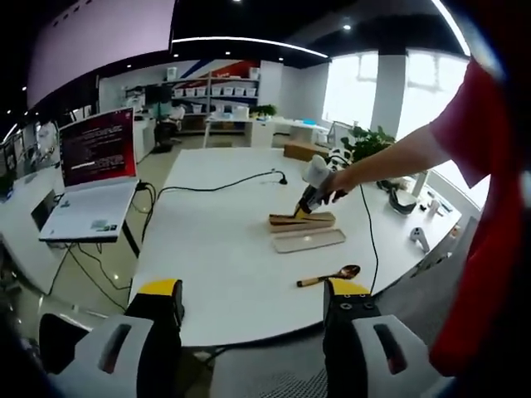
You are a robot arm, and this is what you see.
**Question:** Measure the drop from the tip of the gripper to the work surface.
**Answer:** I'd estimate 241 mm.

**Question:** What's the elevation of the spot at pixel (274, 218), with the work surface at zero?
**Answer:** It's 19 mm up.

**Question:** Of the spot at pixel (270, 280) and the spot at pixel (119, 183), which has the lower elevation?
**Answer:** It's the spot at pixel (270, 280).

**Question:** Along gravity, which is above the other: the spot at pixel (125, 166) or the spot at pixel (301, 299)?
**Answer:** It's the spot at pixel (125, 166).

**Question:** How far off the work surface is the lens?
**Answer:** It's 351 mm up.

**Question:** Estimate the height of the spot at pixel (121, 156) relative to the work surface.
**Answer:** Its height is 207 mm.

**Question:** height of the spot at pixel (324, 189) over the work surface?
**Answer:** Its height is 152 mm.

